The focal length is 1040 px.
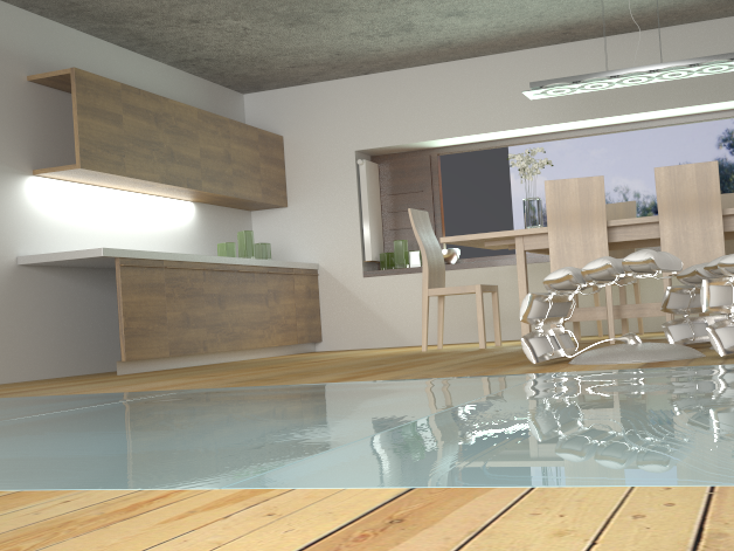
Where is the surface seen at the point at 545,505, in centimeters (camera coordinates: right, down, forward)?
(20, 26, 116)

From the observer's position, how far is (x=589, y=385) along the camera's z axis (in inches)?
116

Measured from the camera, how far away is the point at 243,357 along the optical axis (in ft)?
26.8

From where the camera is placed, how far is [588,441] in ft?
5.57

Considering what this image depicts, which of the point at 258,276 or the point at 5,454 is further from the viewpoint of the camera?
the point at 258,276

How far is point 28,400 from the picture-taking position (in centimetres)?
420

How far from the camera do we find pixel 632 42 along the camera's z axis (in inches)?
335

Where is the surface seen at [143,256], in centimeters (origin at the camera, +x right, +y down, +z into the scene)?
(-147, -12, 683)

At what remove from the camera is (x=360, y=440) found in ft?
6.37

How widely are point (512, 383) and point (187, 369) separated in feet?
13.1

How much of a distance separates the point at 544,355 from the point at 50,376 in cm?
390

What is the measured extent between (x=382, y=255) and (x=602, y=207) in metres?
3.37

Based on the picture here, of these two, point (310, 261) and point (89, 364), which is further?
point (310, 261)

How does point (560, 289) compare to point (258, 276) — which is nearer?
point (560, 289)

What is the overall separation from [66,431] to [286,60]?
253 inches

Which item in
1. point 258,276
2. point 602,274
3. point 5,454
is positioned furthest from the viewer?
point 258,276

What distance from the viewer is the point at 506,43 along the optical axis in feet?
28.2

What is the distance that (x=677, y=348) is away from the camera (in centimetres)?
408

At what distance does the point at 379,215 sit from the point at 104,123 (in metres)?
3.22

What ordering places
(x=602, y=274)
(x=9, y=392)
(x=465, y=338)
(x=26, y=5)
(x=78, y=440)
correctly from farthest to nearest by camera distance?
1. (x=465, y=338)
2. (x=26, y=5)
3. (x=9, y=392)
4. (x=602, y=274)
5. (x=78, y=440)

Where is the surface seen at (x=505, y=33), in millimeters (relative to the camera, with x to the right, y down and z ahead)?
(1101, -1920, 8279)

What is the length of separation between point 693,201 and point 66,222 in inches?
162

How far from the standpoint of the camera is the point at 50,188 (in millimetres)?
7027
